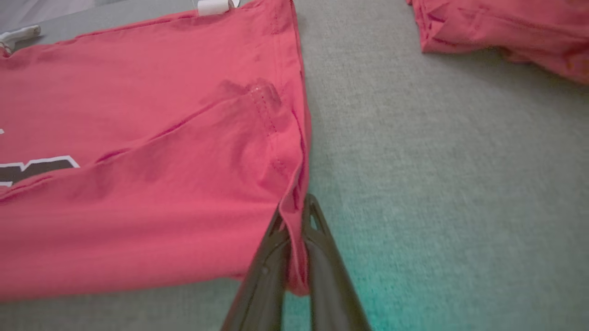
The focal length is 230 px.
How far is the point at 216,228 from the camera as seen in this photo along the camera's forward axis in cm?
10.9

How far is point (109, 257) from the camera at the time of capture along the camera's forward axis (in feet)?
0.349

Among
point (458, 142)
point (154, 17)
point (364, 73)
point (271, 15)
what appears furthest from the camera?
point (154, 17)

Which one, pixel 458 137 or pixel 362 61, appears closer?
pixel 458 137

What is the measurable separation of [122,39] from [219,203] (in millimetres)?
192

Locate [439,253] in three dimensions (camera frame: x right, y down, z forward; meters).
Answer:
(0.069, 0.034, 0.107)

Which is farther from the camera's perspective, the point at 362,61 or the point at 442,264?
the point at 362,61

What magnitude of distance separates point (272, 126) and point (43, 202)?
132mm

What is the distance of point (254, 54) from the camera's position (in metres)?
0.162

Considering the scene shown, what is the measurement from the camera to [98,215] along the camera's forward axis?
0.114 metres

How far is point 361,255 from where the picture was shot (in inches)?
4.27

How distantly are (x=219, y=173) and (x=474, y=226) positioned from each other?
132mm

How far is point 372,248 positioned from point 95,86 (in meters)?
0.219

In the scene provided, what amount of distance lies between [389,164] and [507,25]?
4.26 inches

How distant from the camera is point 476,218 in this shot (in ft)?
0.367

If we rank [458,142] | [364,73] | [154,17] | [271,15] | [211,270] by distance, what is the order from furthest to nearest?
[154,17], [271,15], [364,73], [458,142], [211,270]

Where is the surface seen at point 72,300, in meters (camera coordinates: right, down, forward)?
(-0.110, 0.058, 0.107)

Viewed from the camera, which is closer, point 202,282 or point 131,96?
point 202,282

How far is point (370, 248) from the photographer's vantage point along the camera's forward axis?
109 millimetres

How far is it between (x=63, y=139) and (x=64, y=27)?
196mm

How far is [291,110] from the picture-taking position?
131mm

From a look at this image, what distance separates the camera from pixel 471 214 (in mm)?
113

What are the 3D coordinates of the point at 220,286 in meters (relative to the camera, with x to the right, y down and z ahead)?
(-0.035, 0.049, 0.107)
